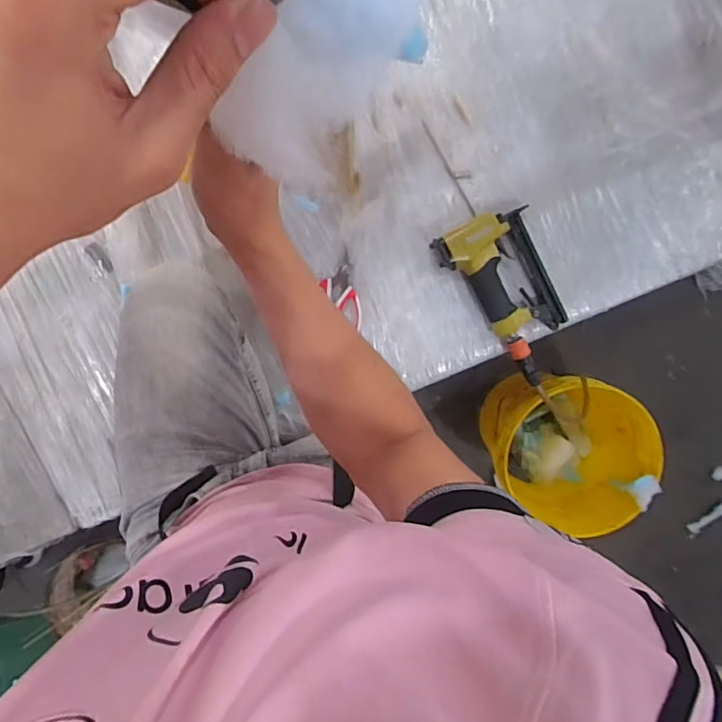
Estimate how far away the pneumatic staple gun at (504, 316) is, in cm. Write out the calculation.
Endpoints: (453, 229), (540, 385)
True size ~ 25.7 cm
Size in the image = sqrt((540 - 453)**2 + (385 - 229)**2) = 179 px
Focal length ~ 540 px
Depth = focal length * true size / size in the image = 540 * 25.7 / 179 = 77.5 cm
